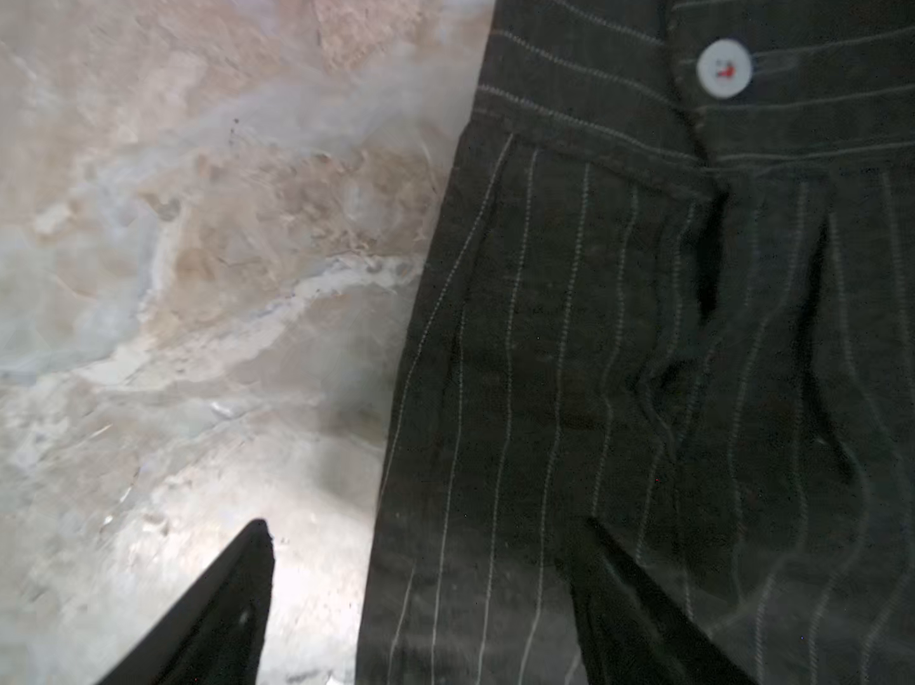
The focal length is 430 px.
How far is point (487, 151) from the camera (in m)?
0.099
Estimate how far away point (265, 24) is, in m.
0.105
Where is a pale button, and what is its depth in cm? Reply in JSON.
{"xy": [726, 65], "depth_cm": 9.3}
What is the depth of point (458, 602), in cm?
11.0
